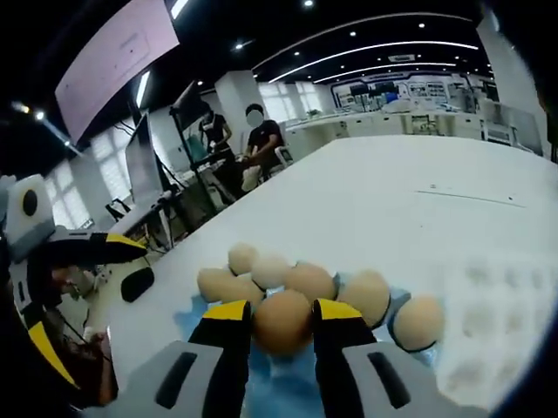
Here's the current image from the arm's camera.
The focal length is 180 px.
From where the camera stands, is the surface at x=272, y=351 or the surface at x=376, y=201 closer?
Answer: the surface at x=272, y=351
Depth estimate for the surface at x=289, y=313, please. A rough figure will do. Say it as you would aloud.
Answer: ninety-one millimetres
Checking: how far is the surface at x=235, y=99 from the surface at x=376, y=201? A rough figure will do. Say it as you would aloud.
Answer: four thousand two hundred one millimetres
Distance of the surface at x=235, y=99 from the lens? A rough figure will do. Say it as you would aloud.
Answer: three thousand four hundred ten millimetres
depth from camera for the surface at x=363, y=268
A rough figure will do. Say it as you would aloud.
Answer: one hundred ninety-four millimetres
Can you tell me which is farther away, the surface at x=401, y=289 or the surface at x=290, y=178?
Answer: the surface at x=290, y=178
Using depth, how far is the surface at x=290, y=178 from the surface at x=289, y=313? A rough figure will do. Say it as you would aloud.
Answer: five hundred one millimetres
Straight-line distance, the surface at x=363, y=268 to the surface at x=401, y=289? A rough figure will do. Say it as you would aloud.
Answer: seventy-seven millimetres
